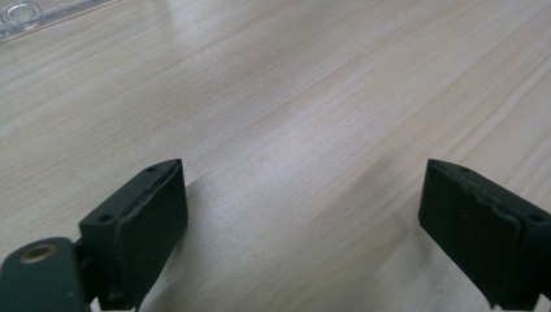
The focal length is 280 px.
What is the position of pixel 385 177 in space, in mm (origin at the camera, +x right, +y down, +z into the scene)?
(45, 9, 115)

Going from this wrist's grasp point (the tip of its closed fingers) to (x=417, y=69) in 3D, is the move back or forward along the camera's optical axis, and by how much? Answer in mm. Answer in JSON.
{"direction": "forward", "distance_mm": 26}

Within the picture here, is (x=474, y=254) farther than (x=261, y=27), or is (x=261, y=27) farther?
(x=261, y=27)

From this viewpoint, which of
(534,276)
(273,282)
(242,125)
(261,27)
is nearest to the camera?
(534,276)

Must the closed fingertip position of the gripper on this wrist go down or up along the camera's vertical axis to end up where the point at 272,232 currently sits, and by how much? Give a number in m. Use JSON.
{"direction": "down", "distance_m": 0.020}

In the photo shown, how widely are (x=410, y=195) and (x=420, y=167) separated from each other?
0.01m

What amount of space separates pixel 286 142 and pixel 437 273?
0.07m

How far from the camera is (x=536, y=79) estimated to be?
14.2cm

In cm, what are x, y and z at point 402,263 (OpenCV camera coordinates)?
(4.6, 3.9, 10.2)

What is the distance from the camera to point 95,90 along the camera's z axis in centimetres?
12.0

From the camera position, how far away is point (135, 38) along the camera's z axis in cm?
13.2

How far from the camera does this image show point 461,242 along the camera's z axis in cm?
7.4

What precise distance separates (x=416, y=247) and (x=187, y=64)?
123mm

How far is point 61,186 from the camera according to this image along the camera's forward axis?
0.10m

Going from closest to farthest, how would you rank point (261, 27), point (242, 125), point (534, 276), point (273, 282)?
point (534, 276) → point (273, 282) → point (242, 125) → point (261, 27)

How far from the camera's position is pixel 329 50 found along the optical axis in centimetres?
13.9

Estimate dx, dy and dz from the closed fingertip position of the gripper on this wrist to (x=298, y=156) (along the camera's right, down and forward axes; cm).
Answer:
(0.0, -0.7, 0.2)

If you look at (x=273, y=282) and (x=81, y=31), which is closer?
(x=273, y=282)

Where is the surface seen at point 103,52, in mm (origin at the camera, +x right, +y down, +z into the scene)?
(-79, -47, 127)

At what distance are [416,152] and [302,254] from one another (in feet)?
0.21

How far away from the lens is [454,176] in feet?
0.25

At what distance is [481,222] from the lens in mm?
68

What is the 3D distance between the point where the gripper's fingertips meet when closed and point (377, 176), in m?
0.03

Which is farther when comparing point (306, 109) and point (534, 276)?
point (306, 109)

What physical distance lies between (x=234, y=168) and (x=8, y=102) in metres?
0.10

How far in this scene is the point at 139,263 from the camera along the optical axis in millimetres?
66

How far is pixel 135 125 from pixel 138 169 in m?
0.02
